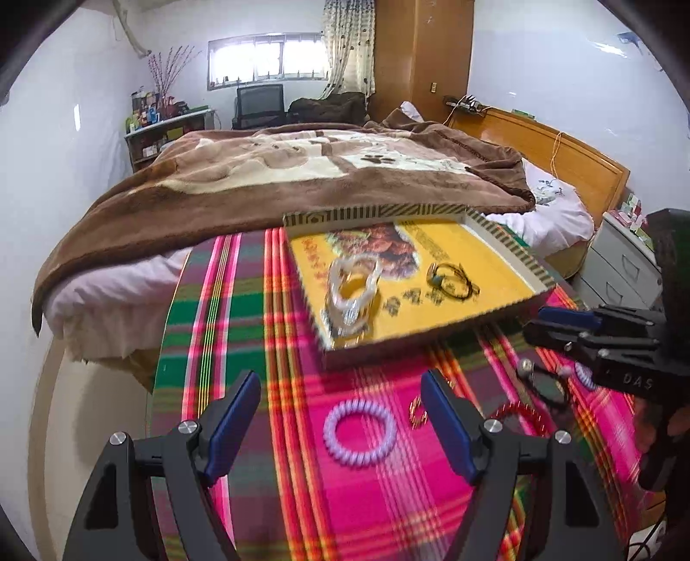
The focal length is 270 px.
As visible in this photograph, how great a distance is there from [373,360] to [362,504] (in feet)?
0.40

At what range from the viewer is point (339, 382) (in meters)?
0.21

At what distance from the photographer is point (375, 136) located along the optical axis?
137.4cm

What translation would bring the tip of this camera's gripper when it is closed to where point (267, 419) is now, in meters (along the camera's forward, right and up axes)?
(0.054, -0.058, -0.055)

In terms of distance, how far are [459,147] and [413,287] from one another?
53.90 inches

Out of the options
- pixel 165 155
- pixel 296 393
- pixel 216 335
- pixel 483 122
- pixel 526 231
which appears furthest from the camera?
pixel 483 122

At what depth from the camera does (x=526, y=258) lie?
324 mm

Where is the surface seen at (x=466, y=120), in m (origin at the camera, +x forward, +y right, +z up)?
(1.541, 0.968, 1.420)

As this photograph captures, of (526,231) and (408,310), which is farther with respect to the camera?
(526,231)

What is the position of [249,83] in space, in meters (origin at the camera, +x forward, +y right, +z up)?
(1.701, -0.847, 1.998)

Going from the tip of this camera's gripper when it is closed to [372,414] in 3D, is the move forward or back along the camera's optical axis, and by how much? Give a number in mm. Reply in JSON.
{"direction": "forward", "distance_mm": 59}

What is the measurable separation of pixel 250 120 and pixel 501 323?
8.089 ft

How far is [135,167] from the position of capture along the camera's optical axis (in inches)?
58.26

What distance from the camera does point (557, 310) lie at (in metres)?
0.16

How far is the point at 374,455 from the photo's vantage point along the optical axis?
16.4cm

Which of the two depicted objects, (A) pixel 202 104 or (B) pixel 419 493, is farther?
(A) pixel 202 104

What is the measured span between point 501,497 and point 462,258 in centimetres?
35.1

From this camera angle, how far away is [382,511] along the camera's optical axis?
13.7cm

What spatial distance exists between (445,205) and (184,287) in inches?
16.70

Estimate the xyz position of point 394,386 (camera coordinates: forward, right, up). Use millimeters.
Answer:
(212, 44, -70)

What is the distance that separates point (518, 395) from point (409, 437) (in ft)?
0.40

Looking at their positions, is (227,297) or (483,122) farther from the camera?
(483,122)

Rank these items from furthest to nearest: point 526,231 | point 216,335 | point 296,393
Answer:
point 526,231
point 216,335
point 296,393

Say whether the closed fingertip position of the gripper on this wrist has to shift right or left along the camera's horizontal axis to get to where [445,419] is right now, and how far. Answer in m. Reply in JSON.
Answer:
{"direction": "right", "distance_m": 0.038}

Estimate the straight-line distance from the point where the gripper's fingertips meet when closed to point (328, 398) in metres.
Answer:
0.08

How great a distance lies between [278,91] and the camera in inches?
70.03

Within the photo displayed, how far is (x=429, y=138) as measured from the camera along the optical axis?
1.31 metres
